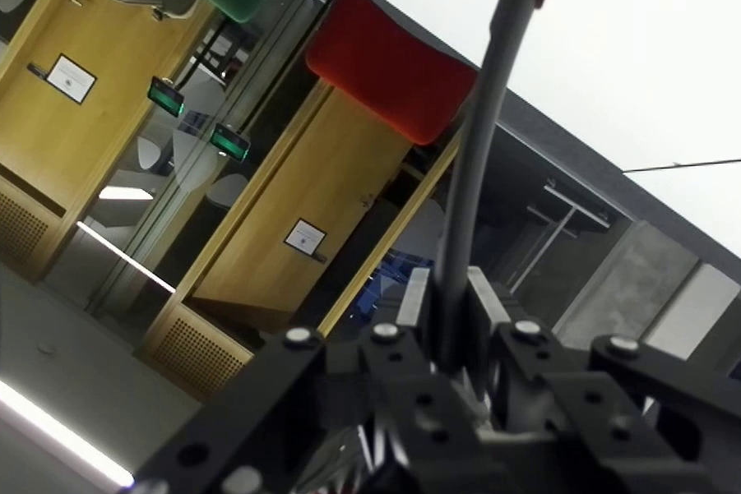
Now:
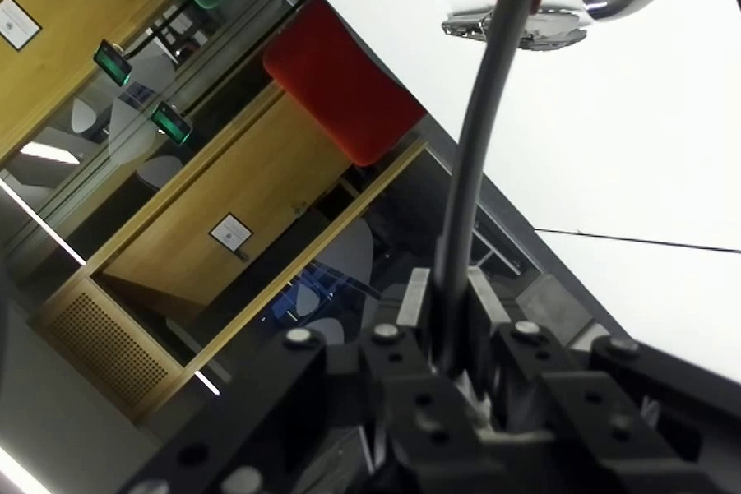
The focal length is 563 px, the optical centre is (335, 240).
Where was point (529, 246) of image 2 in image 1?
[615, 194]
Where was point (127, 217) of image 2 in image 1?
[205, 240]
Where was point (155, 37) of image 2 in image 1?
[199, 64]
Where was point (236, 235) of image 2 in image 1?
[310, 239]
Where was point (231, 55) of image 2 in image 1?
[274, 65]
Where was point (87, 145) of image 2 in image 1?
[157, 179]
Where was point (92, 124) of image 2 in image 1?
[158, 158]
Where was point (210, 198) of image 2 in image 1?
[280, 207]
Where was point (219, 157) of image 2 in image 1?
[280, 166]
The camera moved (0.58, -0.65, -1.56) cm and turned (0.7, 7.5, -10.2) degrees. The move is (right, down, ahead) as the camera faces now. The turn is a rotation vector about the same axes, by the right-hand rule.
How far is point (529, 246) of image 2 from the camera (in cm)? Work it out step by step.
In image 1: (615, 194)
Lens distortion: small
With the camera's turn undone = (615, 194) rotated by (-0.7, -7.5, 10.2) degrees = (531, 244)
Shift in x = 531 − 529 = 2 px, too small to triangulate
Depth ≈ 385.3 cm
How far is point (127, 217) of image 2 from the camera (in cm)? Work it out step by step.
In image 1: (205, 240)
Lens distortion: small
With the camera's turn undone = (205, 240) rotated by (-0.7, -7.5, 10.2) degrees = (126, 216)
Shift in x = 126 − 127 = -1 px, too small to triangulate
Depth ≈ 419.8 cm
